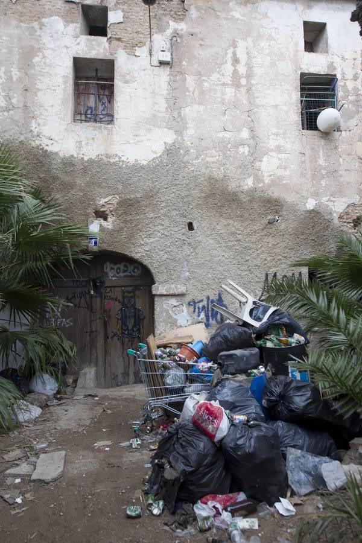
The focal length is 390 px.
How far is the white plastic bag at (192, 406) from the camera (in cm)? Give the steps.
Endpoints: (202, 391), (179, 421)
Actual size: about 30.4 cm
Size in pixels = sqrt((202 - 179)^2 + (421 - 391)^2) = 38 px
Distance = focal length * actual size / size in pixels = 390 * 30.4 / 38 = 312.0 cm
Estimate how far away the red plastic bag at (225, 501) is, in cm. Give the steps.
Endpoints: (198, 501), (246, 497)
Actual size: about 32.0 cm
Size in pixels = sqrt((246 - 198)^2 + (501 - 497)^2) = 48 px
Distance = focal length * actual size / size in pixels = 390 * 32.0 / 48 = 260.0 cm
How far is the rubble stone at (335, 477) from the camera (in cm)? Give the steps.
Endpoints: (328, 462), (339, 489)
Actual size: about 20.3 cm
Size in pixels = sqrt((339 - 328)^2 + (489 - 462)^2) = 29 px
Distance = focal length * actual size / size in pixels = 390 * 20.3 / 29 = 273.0 cm
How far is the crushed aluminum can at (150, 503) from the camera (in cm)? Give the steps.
Endpoints: (151, 495), (149, 510)
Actual size: about 10.7 cm
Size in pixels = sqrt((151 - 149)^2 + (510 - 495)^2) = 15 px
Distance = focal length * actual size / size in pixels = 390 * 10.7 / 15 = 278.2 cm
